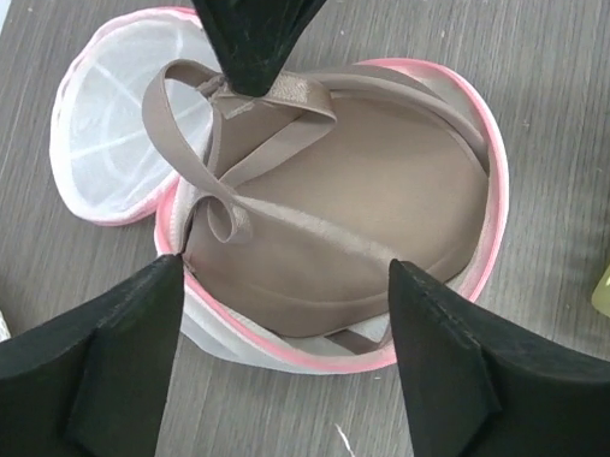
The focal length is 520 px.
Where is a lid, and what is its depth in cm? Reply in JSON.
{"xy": [114, 176], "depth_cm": 35.0}
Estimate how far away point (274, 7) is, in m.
0.154
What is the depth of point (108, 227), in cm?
35.6
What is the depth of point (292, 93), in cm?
18.8
